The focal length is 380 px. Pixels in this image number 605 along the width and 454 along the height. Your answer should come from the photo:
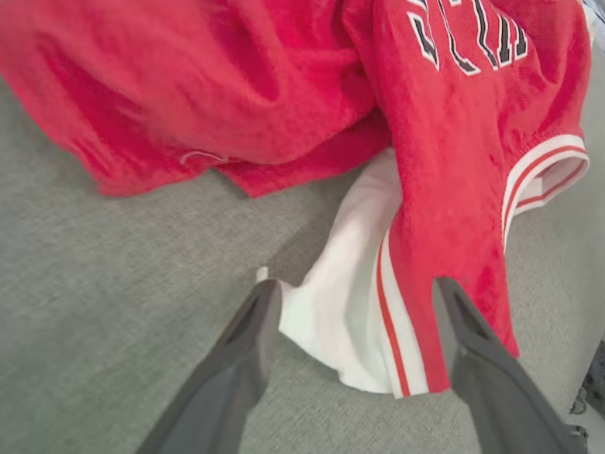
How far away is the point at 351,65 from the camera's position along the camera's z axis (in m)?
0.17

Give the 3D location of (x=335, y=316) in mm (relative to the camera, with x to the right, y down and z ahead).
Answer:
(15, 40, 169)

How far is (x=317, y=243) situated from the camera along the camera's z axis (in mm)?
194

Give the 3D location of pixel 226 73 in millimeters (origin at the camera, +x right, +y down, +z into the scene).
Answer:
(-28, -58, 148)

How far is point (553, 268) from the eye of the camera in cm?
25.8

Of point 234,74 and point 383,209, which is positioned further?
point 383,209

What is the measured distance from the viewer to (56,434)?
0.14m

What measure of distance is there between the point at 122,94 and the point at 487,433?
0.15 m

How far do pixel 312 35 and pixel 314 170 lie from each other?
0.202ft

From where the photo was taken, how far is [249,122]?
0.15 metres

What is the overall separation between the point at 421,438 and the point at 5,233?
201mm

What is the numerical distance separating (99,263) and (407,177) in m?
0.13

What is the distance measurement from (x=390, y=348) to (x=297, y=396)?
46 millimetres

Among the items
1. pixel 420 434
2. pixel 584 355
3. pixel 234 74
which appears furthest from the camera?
pixel 584 355

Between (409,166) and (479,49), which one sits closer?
(409,166)

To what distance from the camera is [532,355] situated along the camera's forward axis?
22.6 centimetres

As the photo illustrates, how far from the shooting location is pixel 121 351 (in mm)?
155

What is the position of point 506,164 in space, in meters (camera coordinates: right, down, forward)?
(0.117, -0.036, 0.204)

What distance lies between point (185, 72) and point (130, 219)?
0.07m

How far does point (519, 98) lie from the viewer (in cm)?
21.7

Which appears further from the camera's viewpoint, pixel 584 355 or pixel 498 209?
pixel 584 355

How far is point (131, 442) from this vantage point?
147 mm

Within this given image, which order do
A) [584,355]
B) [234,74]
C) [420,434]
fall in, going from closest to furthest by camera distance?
1. [234,74]
2. [420,434]
3. [584,355]
